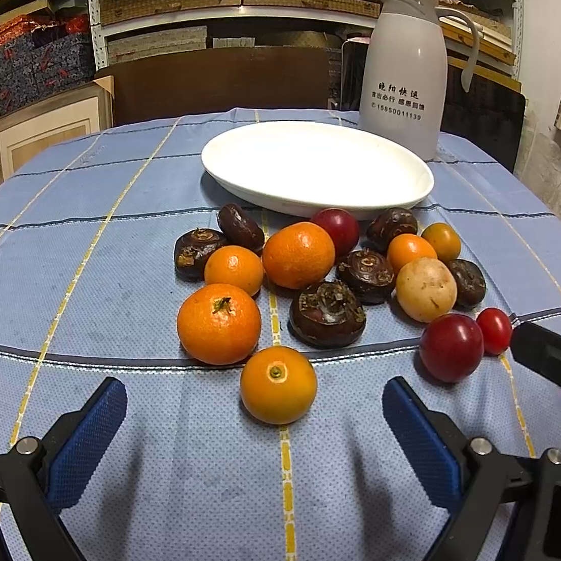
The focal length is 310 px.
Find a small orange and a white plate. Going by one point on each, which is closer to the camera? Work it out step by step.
Small orange: pixel (278, 379), depth ≈ 12.7 cm
White plate: pixel (298, 169), depth ≈ 34.1 cm
Compare the depths: 12.7 < 34.1
Answer: small orange
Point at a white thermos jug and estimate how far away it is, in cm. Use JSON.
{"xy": [405, 66], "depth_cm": 31.3}
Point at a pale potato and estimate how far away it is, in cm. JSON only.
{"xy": [425, 283], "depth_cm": 17.1}
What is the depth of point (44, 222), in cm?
29.5
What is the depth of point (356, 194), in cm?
30.0
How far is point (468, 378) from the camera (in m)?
0.156
